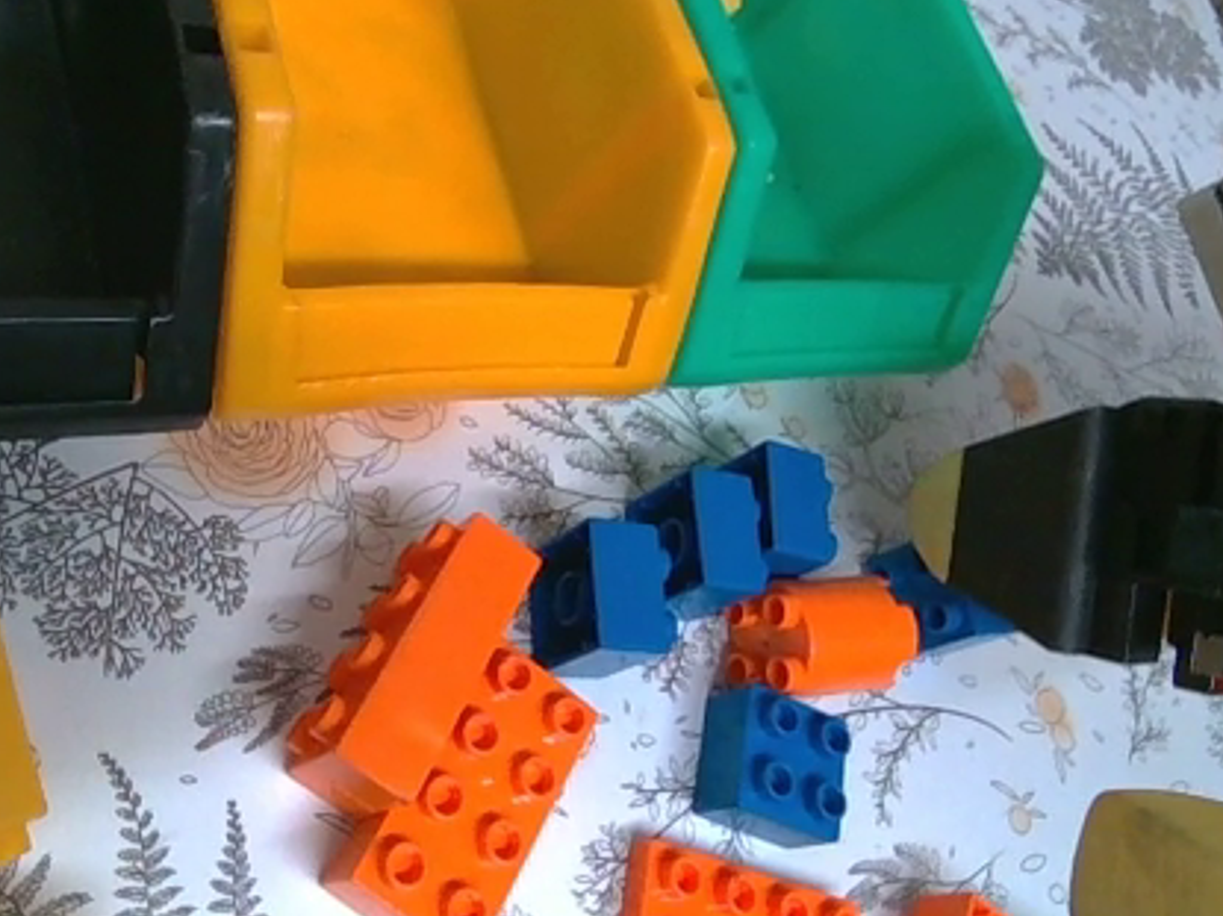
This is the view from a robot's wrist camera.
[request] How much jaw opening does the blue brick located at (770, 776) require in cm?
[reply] The estimated width of the blue brick located at (770, 776) is 3.6 cm.
